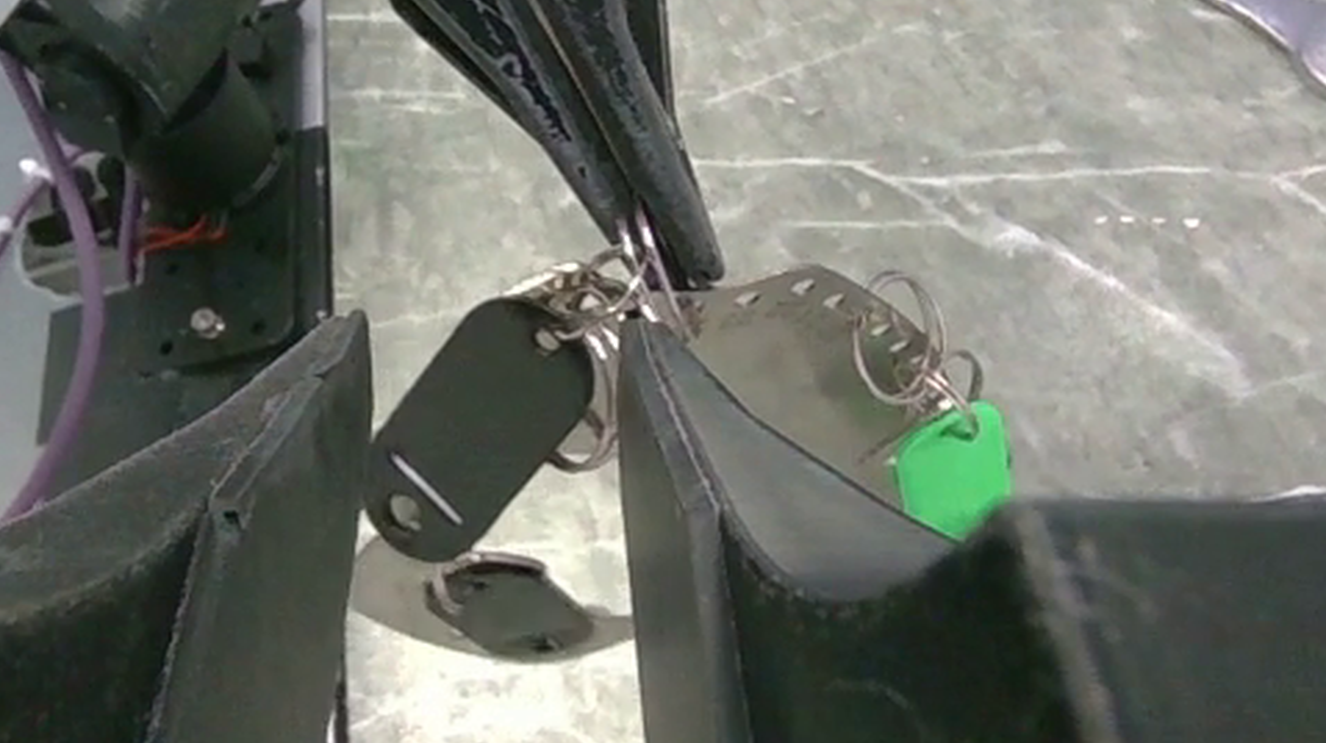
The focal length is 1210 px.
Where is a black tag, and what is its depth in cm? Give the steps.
Position in the image: (500, 395)
Endpoints: (383, 534), (557, 329)
Apparent span = √((557 − 383)² + (534 − 329)²) = 269 px
Real span ≈ 4.1 cm
Depth = focal length × real span ÷ apparent span = 1210 × 4.1 ÷ 269 = 18.4 cm
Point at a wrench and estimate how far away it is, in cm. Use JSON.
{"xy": [1319, 31], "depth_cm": 45.2}
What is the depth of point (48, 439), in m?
0.476
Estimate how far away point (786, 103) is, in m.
0.501
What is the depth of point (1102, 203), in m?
0.439
